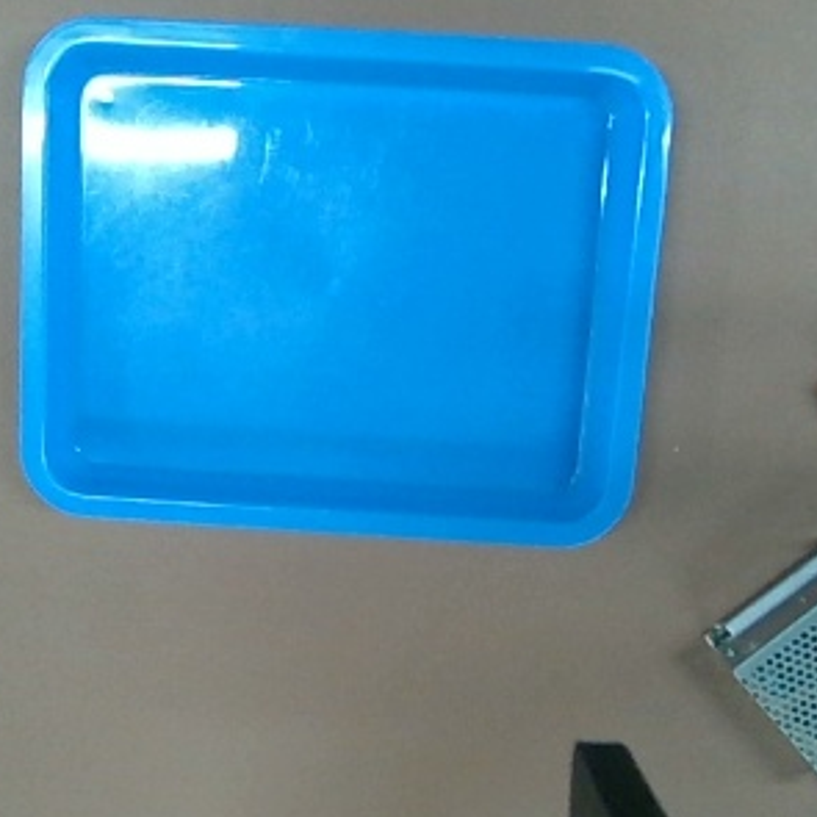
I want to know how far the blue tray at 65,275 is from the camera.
It's roughly 58.5 centimeters from the lens.

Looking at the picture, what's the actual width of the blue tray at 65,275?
Roughly 33.0 centimeters.

